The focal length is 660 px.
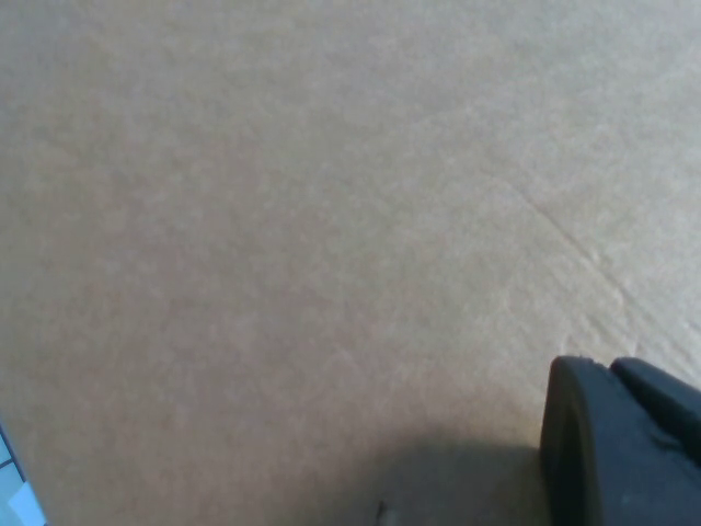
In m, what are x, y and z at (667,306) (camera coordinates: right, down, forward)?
(0.053, 0.006, 0.113)

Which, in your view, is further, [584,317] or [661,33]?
[661,33]

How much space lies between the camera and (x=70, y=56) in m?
0.126

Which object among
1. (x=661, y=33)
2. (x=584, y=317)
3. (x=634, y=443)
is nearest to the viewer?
(x=634, y=443)

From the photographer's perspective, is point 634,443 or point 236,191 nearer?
point 634,443

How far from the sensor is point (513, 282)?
0.365 ft

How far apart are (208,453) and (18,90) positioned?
76 millimetres

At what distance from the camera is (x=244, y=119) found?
0.403 ft

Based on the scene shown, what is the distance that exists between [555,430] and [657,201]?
5.3cm

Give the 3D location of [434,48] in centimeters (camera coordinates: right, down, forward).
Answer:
(1.7, -4.6, 14.1)

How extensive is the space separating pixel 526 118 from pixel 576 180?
0.017 m

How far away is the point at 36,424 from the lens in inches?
3.51

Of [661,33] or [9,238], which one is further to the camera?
[661,33]

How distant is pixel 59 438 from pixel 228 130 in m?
0.060

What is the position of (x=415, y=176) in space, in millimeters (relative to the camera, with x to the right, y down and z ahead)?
(11, -17, 121)

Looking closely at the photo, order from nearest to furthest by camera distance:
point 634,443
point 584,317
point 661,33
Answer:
point 634,443
point 584,317
point 661,33

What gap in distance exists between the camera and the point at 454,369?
0.101m

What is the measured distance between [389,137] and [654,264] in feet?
0.171

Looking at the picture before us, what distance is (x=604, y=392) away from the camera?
0.092 meters

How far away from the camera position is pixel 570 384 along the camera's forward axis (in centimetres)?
9.9

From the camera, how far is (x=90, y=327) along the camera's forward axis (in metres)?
0.097

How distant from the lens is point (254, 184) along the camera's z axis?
0.115 m

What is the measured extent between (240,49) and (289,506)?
0.089 meters
